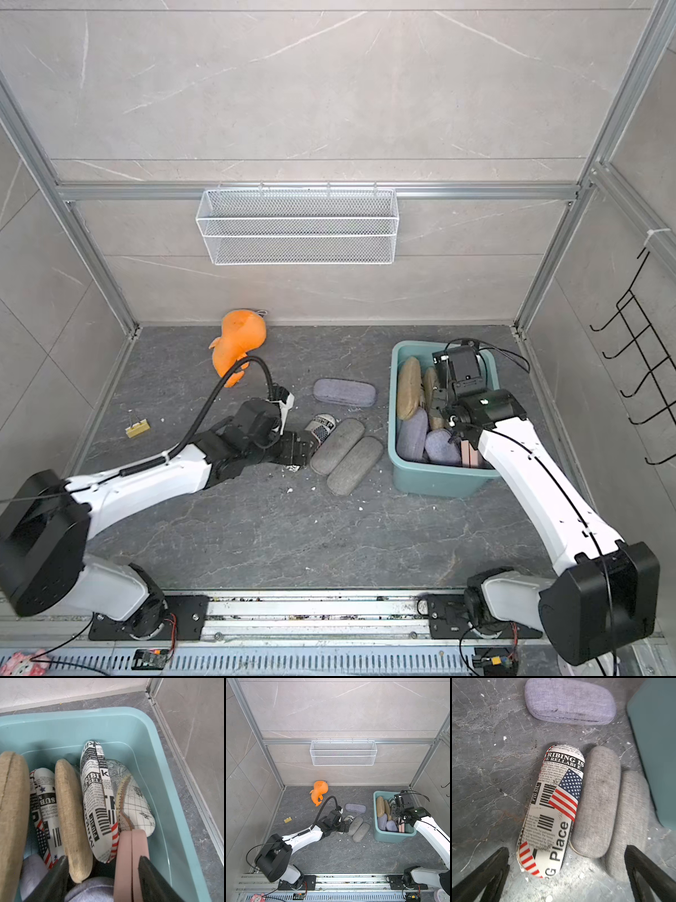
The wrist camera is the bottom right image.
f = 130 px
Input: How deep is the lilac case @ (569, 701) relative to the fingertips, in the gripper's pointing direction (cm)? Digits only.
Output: 16.2
